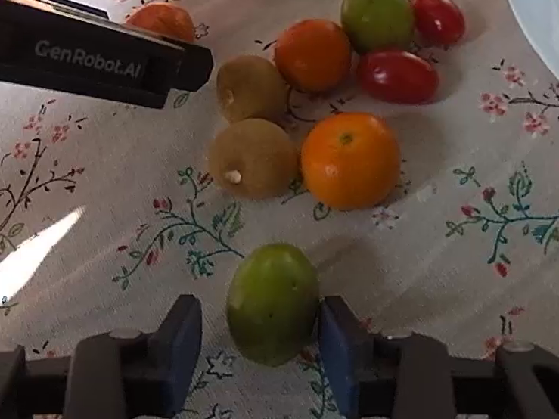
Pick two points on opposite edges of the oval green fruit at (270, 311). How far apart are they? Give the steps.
Actual size ≈ 3.5 cm
Opposite edges: (259, 363), (285, 242)
Apparent size = sqrt((285 - 259)^2 + (363 - 242)^2) = 124 px
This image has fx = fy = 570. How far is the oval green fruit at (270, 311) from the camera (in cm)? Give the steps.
Depth = focal length * actual size / apparent size = 570 * 3.5 / 124 = 16.1 cm
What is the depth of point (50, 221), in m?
0.213
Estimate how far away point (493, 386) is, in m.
0.082
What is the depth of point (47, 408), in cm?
8.7
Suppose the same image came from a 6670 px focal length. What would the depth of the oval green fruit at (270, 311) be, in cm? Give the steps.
Depth = focal length * actual size / apparent size = 6670 * 3.5 / 124 = 188.3 cm
